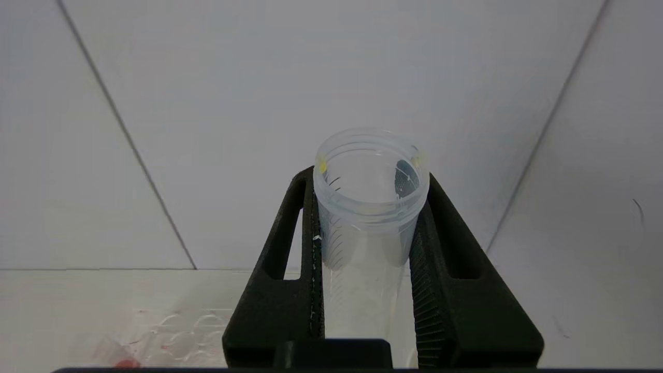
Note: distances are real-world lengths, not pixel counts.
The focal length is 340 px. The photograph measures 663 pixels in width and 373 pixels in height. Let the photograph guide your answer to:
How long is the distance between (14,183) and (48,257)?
14.5 cm

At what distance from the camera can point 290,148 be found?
330 mm

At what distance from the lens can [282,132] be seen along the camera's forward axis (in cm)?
31.8

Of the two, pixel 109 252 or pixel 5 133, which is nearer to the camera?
pixel 5 133

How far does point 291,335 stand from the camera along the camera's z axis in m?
0.094

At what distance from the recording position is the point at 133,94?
0.957ft

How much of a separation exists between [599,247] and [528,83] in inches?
5.69

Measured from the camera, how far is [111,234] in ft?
1.384

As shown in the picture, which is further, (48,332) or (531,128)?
(48,332)

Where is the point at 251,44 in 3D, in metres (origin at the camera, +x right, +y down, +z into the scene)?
(-0.064, -0.115, 0.264)

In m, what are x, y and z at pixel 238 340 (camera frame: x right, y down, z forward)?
(-0.027, 0.041, 0.093)

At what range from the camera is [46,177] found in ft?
1.177

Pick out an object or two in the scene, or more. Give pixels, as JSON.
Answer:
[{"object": "tube", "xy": [370, 206]}]

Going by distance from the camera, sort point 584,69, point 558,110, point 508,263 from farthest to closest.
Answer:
point 508,263, point 558,110, point 584,69

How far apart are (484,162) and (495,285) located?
0.867 feet

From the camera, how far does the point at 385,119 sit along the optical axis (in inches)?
12.17

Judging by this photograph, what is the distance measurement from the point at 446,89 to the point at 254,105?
16.9cm

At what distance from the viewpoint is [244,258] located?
45.3 centimetres
